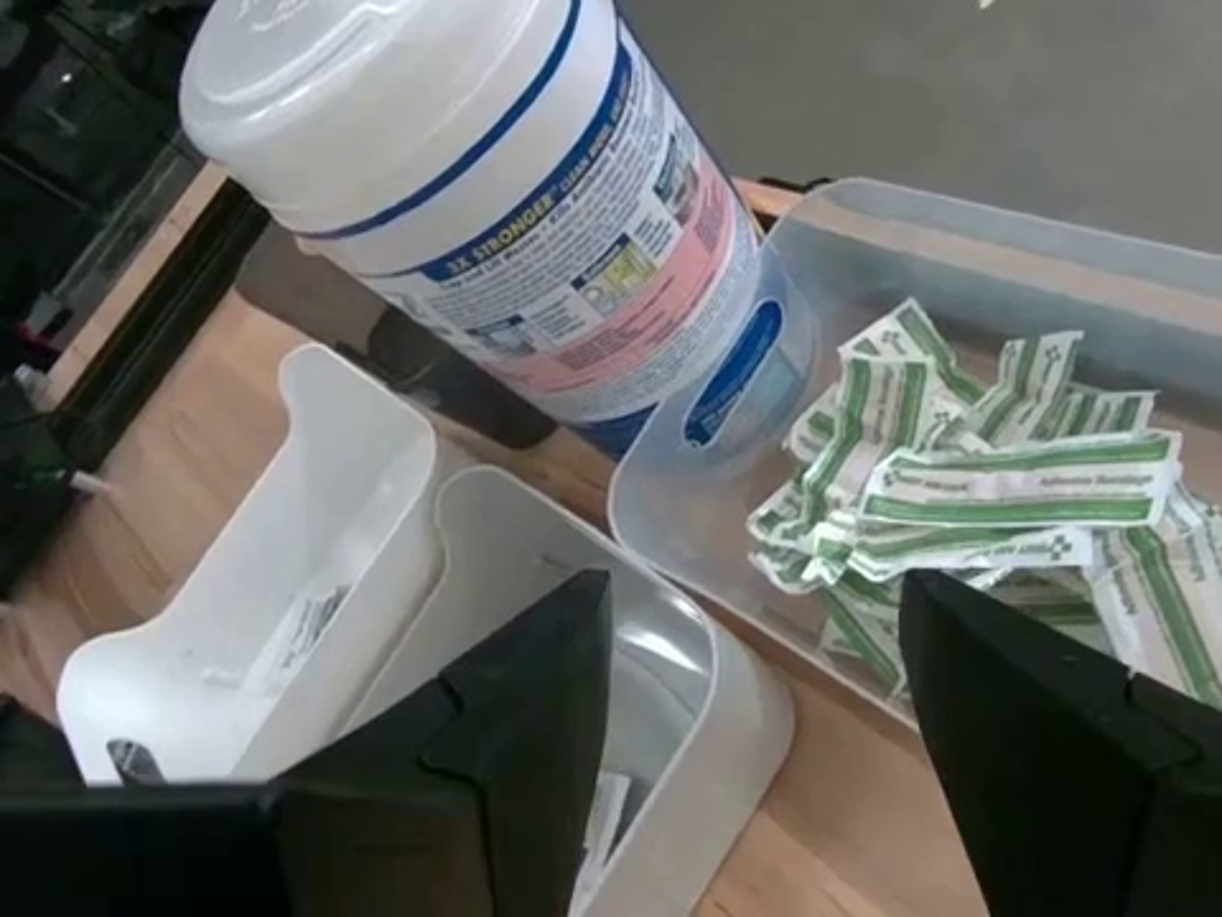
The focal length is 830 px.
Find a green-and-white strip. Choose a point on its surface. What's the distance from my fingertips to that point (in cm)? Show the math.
Where the fingertips would meet: at (769, 599), depth ≈ 10.9 cm
Green-and-white strip: at (1090, 480), depth ≈ 21.1 cm
Forward = object depth - fingertip depth = 21.1 - 10.9 = 10.2 cm
Right of the fingertips ≈ 9.3 cm
Down from the fingertips ≈ -1.3 cm
Total distance = √(forward² + right² + down²) = √(10.2² + 9.3² + (-1.3)²) = 13.9 cm
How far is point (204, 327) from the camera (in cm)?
60.5
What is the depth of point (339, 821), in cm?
3.9
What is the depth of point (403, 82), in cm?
17.6
